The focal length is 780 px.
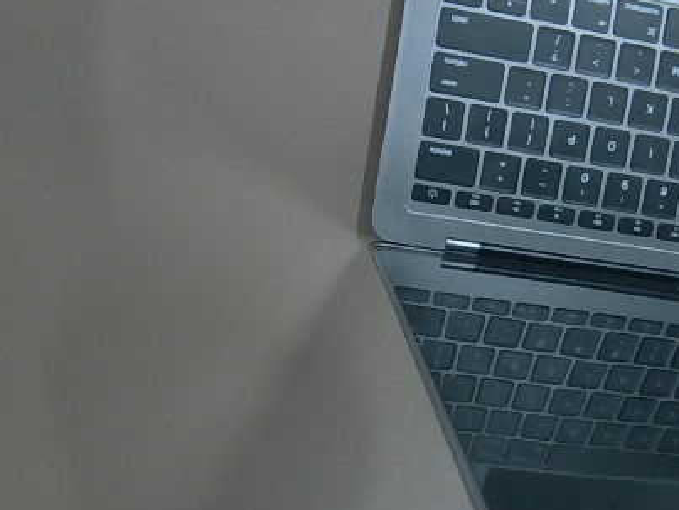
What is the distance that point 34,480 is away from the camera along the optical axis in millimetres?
334

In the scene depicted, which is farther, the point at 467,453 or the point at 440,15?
the point at 440,15

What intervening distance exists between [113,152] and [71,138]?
0.017 m

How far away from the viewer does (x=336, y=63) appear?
331 millimetres

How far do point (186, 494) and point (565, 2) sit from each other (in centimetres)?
26.7

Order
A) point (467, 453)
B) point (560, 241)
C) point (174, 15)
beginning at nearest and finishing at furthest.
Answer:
point (467, 453) → point (174, 15) → point (560, 241)

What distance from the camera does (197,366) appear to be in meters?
0.337

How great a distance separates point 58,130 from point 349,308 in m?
0.140

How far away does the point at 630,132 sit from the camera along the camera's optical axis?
1.122ft

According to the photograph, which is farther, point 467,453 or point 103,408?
point 103,408

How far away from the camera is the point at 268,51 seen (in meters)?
0.327

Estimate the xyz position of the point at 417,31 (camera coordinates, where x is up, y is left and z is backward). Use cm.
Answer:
(9.4, -3.2, -32.7)

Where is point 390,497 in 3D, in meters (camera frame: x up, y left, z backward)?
(-0.110, -0.023, -0.354)

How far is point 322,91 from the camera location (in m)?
0.332

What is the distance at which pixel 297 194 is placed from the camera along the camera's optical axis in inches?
13.17

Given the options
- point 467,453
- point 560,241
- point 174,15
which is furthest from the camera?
point 560,241

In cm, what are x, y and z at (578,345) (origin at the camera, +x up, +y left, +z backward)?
(-3.0, -7.8, -25.3)

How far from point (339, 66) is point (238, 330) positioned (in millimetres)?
120

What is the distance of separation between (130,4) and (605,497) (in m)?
0.259

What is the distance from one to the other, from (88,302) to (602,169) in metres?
0.228

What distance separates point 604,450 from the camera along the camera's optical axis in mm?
184

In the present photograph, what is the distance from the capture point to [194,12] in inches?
12.69

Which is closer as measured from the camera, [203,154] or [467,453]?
[467,453]
